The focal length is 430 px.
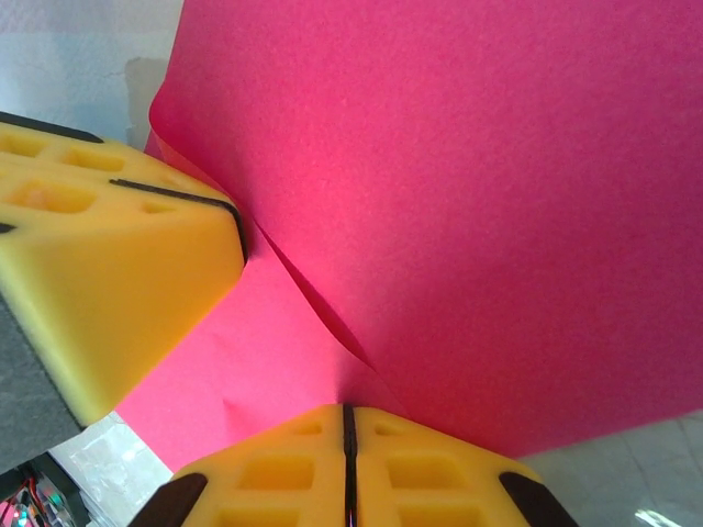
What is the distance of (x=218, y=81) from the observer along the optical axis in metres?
0.077

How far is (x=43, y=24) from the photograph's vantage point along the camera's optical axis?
10.3 cm

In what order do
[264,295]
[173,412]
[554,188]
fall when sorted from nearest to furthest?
[554,188], [264,295], [173,412]

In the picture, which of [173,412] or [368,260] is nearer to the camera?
[368,260]

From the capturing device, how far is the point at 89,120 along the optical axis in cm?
10.8

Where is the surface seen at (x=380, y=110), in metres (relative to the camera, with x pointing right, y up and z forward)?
(0.005, 0.022, 0.061)

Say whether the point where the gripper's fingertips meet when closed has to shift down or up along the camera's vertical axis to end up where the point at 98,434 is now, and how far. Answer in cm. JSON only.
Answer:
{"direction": "down", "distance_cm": 5.6}

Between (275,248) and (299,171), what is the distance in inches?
0.72

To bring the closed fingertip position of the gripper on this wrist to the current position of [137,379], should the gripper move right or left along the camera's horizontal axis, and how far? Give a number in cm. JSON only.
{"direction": "left", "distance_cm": 3.7}

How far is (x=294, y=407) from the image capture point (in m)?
0.104

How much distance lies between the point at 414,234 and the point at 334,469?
0.123ft

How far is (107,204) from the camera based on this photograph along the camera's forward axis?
2.72 inches

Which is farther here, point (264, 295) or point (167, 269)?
point (264, 295)

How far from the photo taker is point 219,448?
0.141m

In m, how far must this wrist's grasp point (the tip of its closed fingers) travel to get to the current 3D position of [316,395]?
0.011

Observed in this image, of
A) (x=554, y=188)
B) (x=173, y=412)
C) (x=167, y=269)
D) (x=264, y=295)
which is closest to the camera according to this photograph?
(x=554, y=188)

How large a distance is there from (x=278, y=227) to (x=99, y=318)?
1.34 inches

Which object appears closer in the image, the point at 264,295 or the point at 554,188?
the point at 554,188

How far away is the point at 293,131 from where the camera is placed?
71mm

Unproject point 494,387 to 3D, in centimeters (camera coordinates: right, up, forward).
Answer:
(2.3, -1.9, 6.8)

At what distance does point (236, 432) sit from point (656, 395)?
109 mm

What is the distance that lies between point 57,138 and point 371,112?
0.067m

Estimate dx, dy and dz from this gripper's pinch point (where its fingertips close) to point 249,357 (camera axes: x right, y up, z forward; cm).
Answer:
(-2.6, 1.2, 1.5)

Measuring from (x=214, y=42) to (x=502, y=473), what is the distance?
8.3 cm

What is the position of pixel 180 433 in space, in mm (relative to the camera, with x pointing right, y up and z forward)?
(-60, -61, 156)

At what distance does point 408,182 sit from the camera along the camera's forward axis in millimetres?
63

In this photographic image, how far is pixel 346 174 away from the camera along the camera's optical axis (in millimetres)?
69
